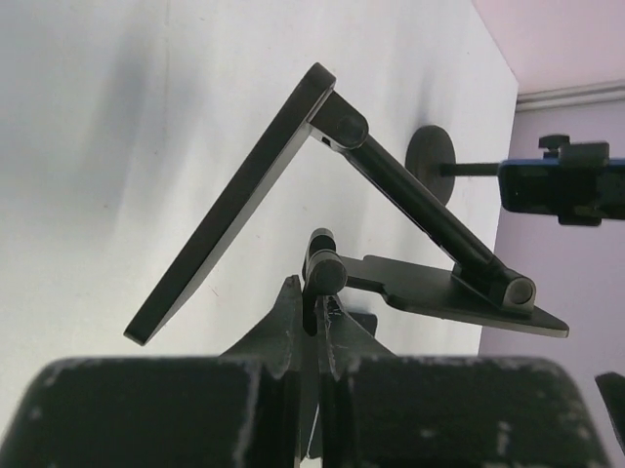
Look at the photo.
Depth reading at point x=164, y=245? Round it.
24 centimeters
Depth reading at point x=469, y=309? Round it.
13 centimeters
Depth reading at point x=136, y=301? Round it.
23 centimeters
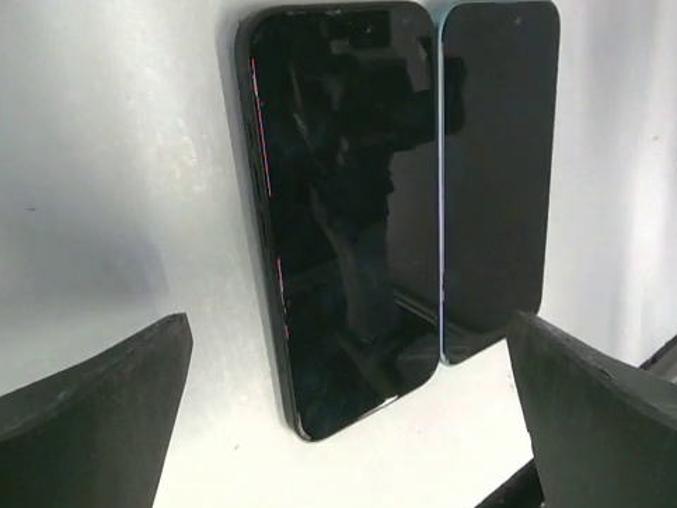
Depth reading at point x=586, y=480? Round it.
10 centimeters
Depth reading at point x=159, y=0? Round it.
14 centimeters
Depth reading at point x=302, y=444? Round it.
21 centimeters
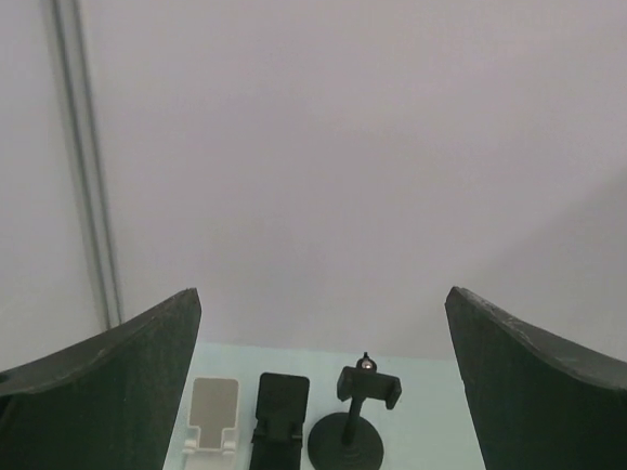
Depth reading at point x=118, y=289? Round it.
72 centimeters
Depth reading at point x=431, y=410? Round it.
70 centimeters
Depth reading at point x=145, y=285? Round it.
72 centimeters
